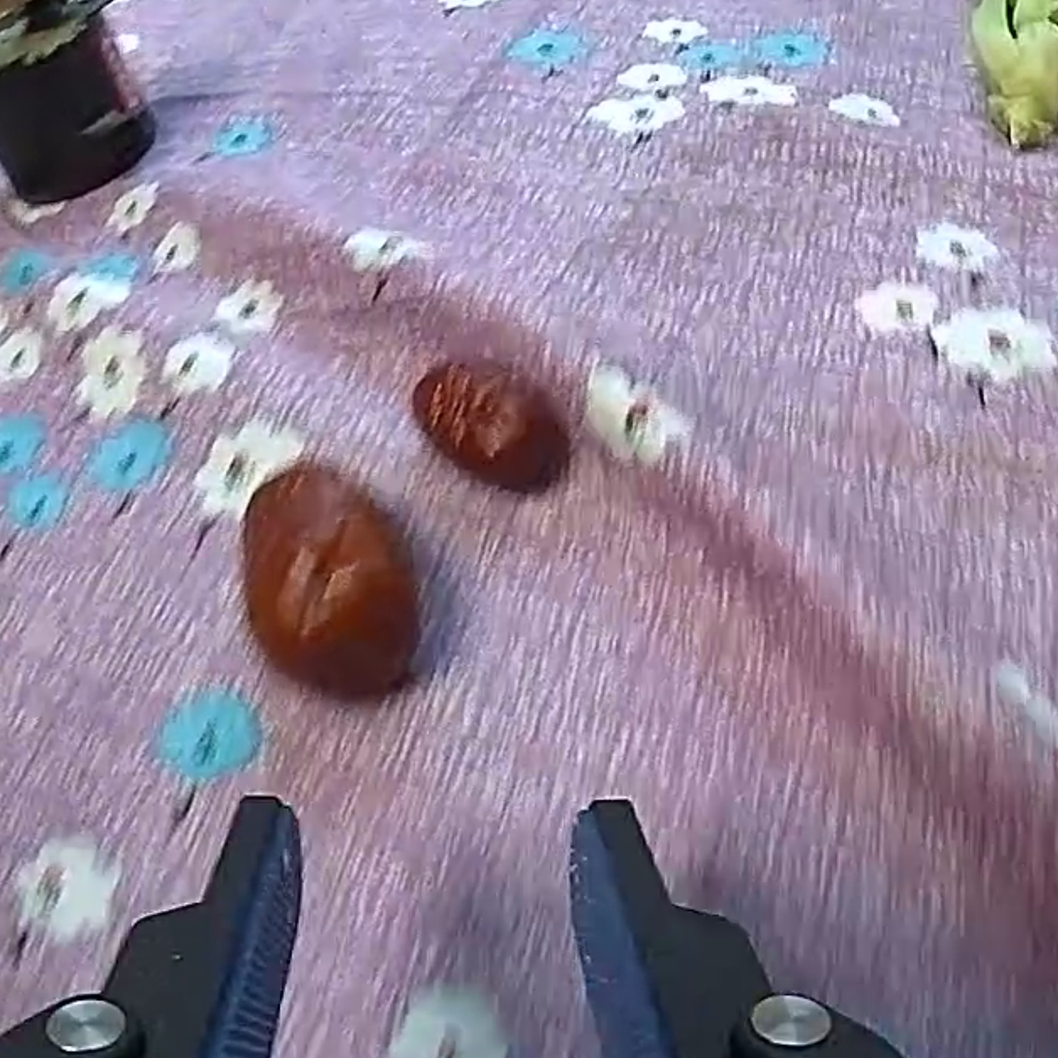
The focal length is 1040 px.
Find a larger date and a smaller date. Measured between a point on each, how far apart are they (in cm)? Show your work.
Larger date: pixel (326, 576), depth ≈ 16.8 cm
Smaller date: pixel (490, 421), depth ≈ 19.2 cm
Offset in the image plane ≈ 4.0 cm
Depth offset = 19.2 - 16.8 = 2.4 cm
Distance = √(offset in the image plane² + depth offset²) = √(4.0² + 2.4²) = 4.7 cm
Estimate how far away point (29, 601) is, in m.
0.213
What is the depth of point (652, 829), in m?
0.153
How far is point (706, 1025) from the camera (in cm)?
8.1
